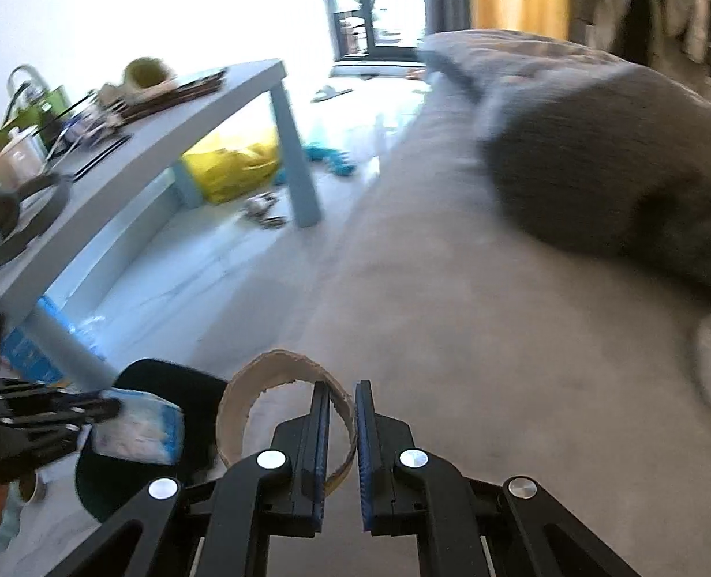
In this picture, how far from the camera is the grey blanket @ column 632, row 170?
15.1 centimeters

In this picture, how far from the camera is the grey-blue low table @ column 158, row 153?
42.9 centimeters

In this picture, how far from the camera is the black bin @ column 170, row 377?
37.4 centimeters

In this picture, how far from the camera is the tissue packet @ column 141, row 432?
23.2 centimeters

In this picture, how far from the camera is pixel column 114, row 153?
42.8 centimeters

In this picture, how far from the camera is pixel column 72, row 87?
58.9 centimeters

